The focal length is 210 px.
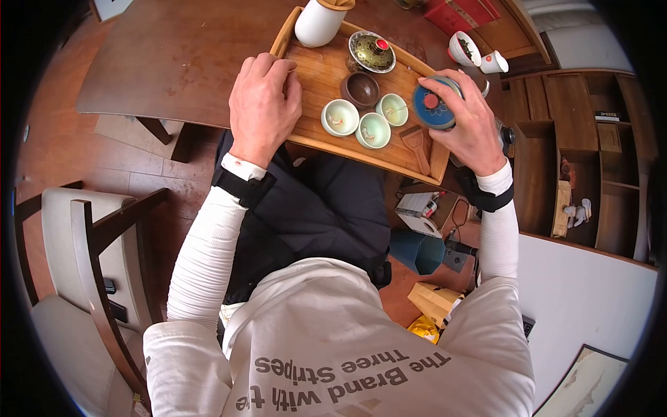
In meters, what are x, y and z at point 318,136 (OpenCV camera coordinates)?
(-0.031, -0.114, 0.313)

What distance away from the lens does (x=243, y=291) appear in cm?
35.3

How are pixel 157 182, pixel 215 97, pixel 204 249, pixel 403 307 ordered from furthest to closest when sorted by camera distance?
pixel 403 307
pixel 157 182
pixel 215 97
pixel 204 249

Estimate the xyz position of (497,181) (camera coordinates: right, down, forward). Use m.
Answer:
(0.215, -0.039, 0.228)

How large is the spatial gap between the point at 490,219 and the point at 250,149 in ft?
1.130

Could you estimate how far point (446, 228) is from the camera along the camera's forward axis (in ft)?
4.666

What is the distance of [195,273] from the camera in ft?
0.673

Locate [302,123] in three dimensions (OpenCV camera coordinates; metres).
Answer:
(-0.056, -0.134, 0.309)

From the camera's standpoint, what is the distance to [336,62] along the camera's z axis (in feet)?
1.002

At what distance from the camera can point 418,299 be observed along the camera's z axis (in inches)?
50.37

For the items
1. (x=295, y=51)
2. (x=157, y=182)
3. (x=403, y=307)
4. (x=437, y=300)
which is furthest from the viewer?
(x=403, y=307)

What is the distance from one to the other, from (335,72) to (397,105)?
123 millimetres

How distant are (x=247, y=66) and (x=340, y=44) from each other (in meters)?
0.200

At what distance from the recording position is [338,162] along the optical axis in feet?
1.887

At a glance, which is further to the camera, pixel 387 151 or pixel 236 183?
pixel 387 151

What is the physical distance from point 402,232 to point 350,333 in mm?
863

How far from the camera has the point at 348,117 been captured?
0.315m

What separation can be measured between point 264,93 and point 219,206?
131 mm

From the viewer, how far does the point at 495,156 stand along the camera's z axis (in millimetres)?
215

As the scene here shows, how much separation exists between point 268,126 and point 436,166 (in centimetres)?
32.3

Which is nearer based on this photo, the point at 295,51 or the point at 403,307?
the point at 295,51

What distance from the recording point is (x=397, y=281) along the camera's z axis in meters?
1.330

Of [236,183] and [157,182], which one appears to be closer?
[236,183]
